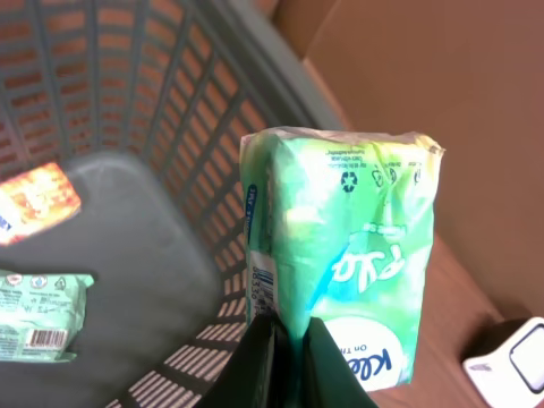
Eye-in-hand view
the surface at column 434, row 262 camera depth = 24 inches
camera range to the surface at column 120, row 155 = 17 inches
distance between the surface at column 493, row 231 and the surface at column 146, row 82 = 21 inches
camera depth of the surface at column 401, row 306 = 4 inches
